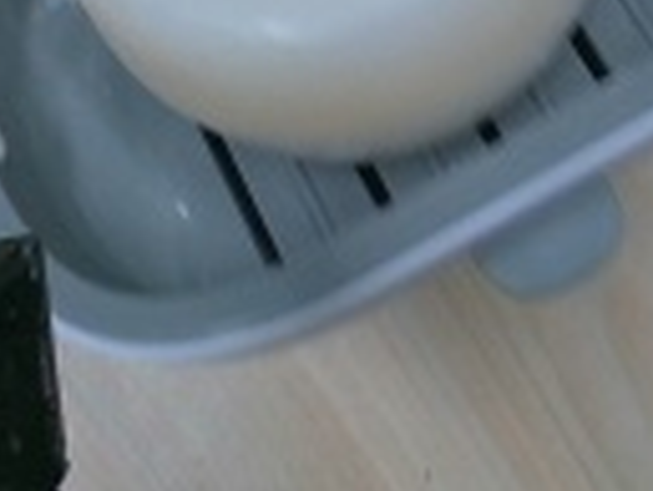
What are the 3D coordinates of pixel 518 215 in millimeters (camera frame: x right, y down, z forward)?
(30, -5, 170)

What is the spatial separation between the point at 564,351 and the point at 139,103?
87 mm

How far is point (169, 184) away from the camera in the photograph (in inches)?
7.61

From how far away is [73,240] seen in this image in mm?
188

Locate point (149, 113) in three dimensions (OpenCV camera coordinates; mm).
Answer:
(-30, -23, 192)

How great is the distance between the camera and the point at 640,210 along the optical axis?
0.193m

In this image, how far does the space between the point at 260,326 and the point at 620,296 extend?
0.066 meters

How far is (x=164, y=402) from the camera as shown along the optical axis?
0.668ft

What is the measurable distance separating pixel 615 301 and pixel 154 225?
0.082 m

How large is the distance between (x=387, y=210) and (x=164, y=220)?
0.135ft

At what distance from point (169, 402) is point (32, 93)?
5.9 centimetres

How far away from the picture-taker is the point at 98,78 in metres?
0.192

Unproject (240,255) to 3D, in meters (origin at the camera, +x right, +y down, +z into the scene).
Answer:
(-0.014, 0.002, 0.193)

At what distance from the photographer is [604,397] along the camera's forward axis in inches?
7.76

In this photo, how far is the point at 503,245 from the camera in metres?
0.175

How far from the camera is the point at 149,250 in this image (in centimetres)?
19.4

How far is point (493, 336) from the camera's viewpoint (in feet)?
0.648
